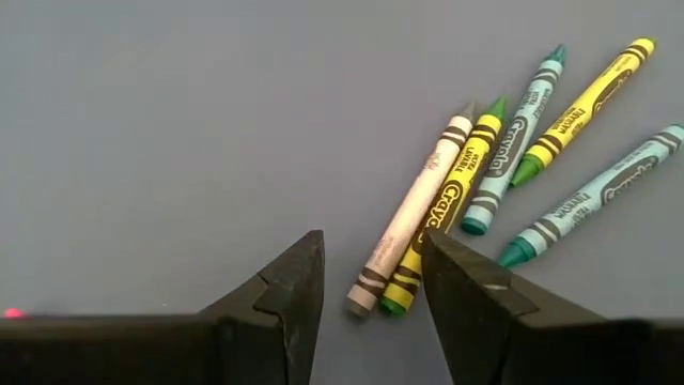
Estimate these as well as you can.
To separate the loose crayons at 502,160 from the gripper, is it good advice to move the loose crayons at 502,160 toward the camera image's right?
yes
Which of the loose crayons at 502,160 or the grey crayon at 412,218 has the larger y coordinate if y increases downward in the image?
the grey crayon
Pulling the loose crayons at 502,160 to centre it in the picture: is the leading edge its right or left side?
left
